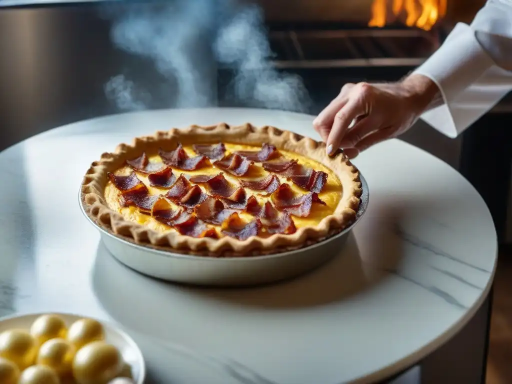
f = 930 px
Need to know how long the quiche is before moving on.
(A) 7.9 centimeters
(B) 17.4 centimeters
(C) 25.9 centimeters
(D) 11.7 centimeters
(C) 25.9 centimeters
